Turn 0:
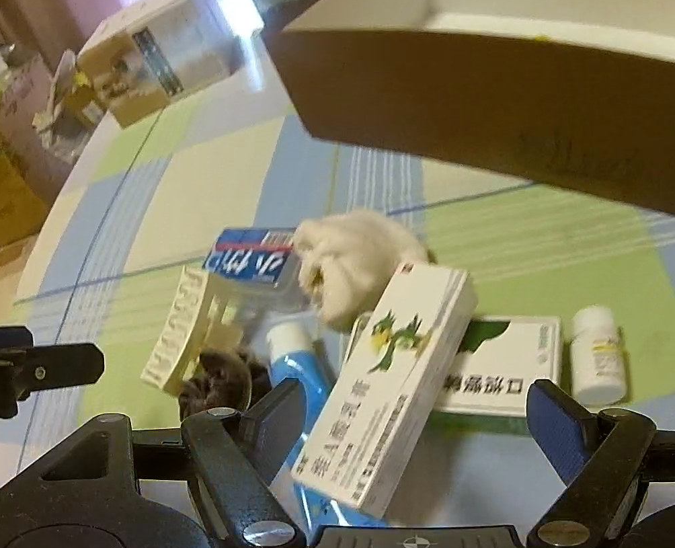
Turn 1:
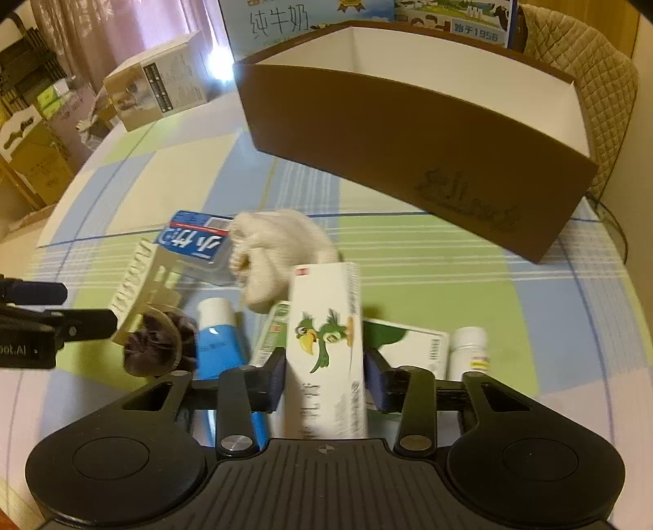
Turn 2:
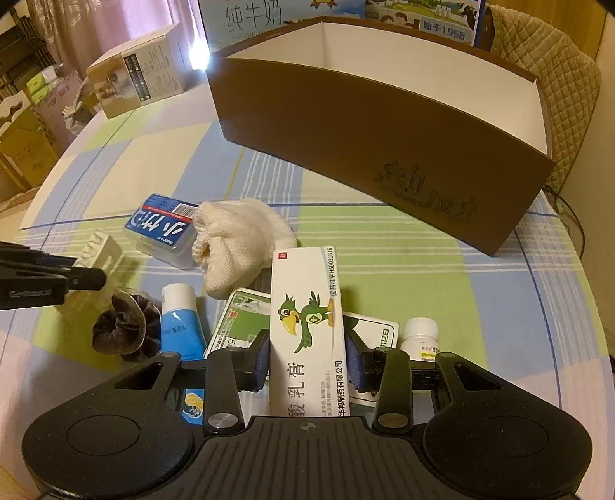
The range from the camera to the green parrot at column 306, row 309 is 14 cm.
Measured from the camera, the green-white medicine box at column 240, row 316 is 18 cm away.
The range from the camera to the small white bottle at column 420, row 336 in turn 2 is 17 cm.
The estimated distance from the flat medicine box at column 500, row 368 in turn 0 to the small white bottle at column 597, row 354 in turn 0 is 5 cm.
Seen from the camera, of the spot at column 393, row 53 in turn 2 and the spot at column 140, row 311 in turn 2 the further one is the spot at column 393, row 53 in turn 2.
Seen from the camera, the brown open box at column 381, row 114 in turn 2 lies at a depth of 20 cm.
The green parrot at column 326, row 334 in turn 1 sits 14 cm from the camera.
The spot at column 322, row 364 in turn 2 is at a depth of 12 cm.
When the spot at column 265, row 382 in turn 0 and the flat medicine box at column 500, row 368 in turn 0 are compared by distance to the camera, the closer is the flat medicine box at column 500, row 368 in turn 0.
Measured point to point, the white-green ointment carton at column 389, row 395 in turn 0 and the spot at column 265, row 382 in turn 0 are 11 cm apart.
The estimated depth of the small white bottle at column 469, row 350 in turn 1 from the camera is 17 cm.
